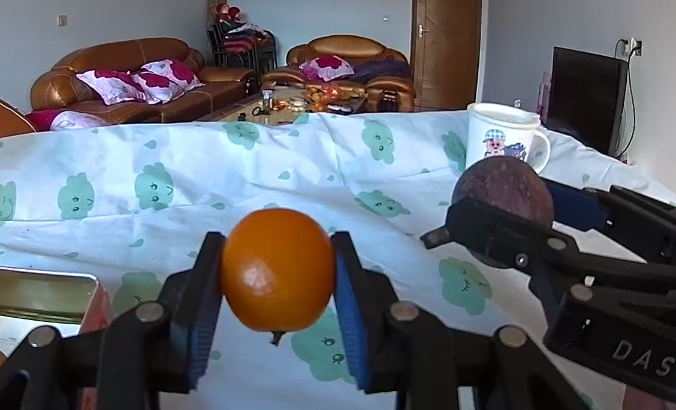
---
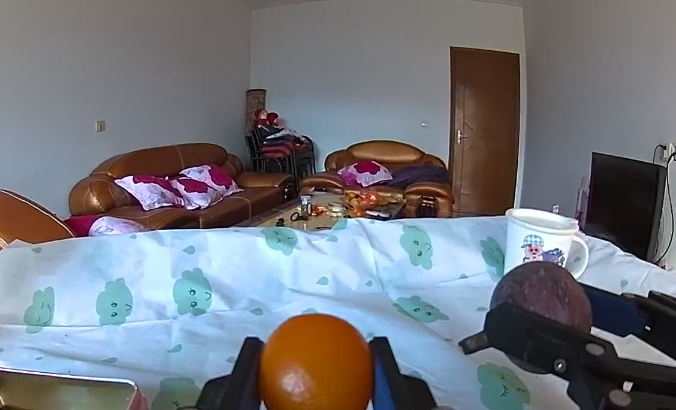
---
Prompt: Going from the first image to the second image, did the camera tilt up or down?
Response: up

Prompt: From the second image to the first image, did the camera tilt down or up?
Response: down

